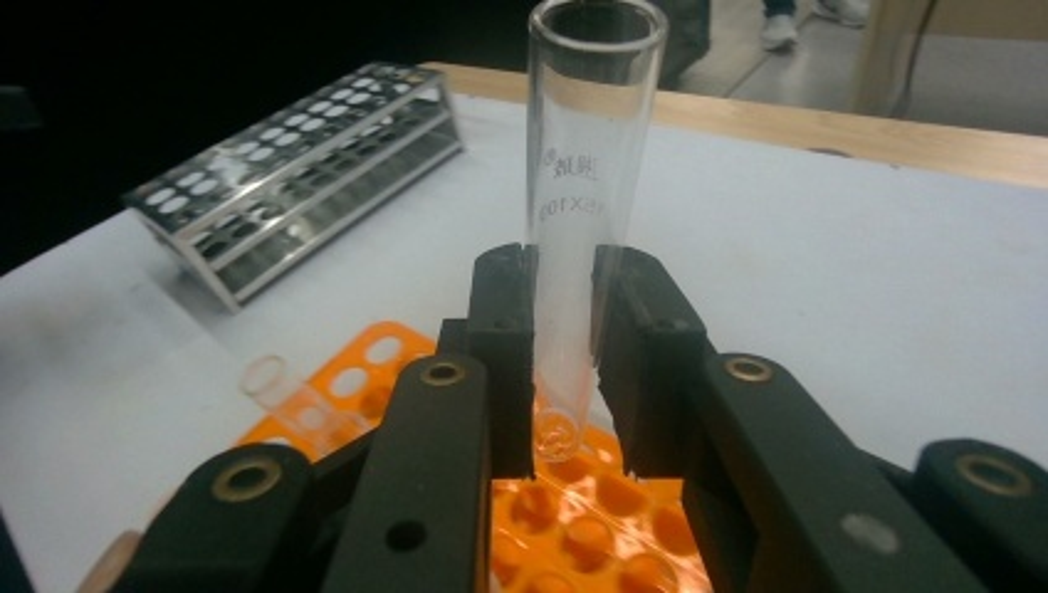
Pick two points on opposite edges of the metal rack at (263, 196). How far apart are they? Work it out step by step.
True size ~ 10.7 cm
Edge pixels: (269, 120), (345, 226)
Apparent size = sqrt((345 - 269)**2 + (226 - 120)**2) = 130 px
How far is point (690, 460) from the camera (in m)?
0.080
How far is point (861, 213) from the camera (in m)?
0.338
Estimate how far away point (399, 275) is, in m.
0.379
